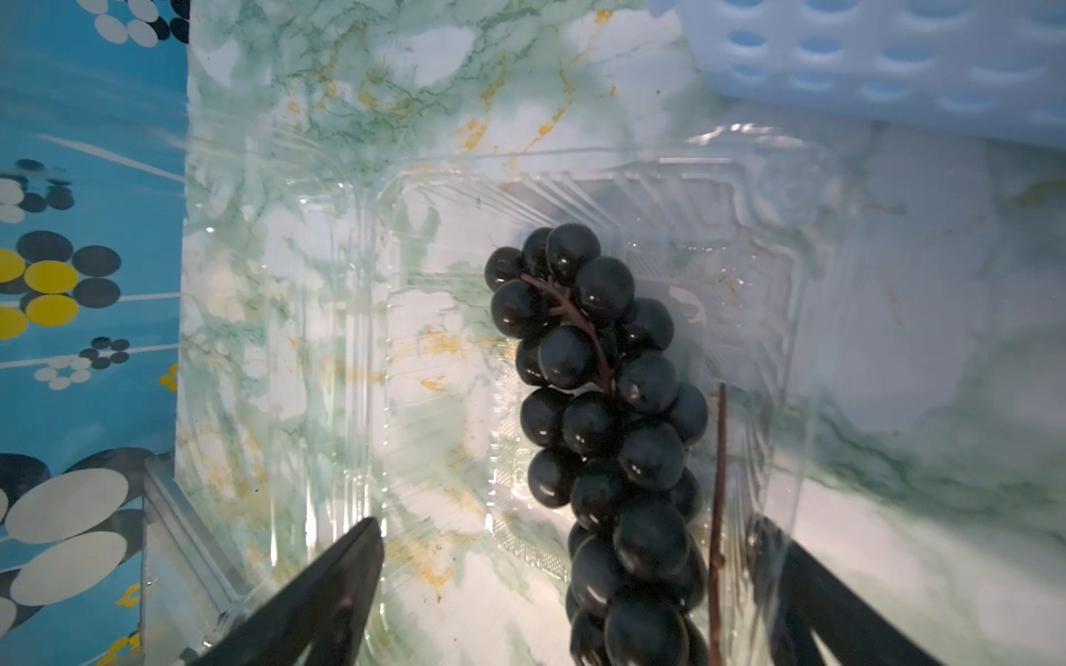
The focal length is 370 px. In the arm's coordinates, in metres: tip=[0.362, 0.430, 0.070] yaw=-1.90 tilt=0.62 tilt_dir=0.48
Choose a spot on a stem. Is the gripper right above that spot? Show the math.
Stem: at (564, 308)
Where the gripper would land: (577, 512)
Error right in the image ≈ -0.012 m
Error up in the image ≈ 0.054 m
Image right, in the arm's axes = (cos(yaw), sin(yaw)) = (cos(-1.90), sin(-1.90)) = (-0.323, -0.946)
Image up, in the arm's axes = (-sin(yaw), cos(yaw)) = (0.946, -0.323)
Move = error right × image right + error up × image up = -0.012 × (-0.323, -0.946) + 0.054 × (0.946, -0.323) = (0.055, -0.006) m
Goal = tip + move = (0.362, 0.430) + (0.055, -0.006) = (0.417, 0.424) m
Distance to move = √(0.055² + (-0.006)²) = 0.055 m
Lined up (within 0.02 m)? 0.055 ≥ 0.02, so no
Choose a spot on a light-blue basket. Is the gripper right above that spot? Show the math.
Light-blue basket: at (956, 65)
Where the gripper would land: (577, 512)
Error right in the image ≈ 0.078 m
Error up in the image ≈ 0.101 m
Image right, in the arm's axes = (cos(yaw), sin(yaw)) = (cos(-1.90), sin(-1.90)) = (-0.323, -0.946)
Image up, in the arm's axes = (-sin(yaw), cos(yaw)) = (0.946, -0.323)
Move = error right × image right + error up × image up = 0.078 × (-0.323, -0.946) + 0.101 × (0.946, -0.323) = (0.070, -0.106) m
Goal = tip + move = (0.362, 0.430) + (0.070, -0.106) = (0.432, 0.324) m
Distance to move = √(0.070² + (-0.106)²) = 0.127 m
Lined up (within 0.02 m)? 0.127 ≥ 0.02, so no
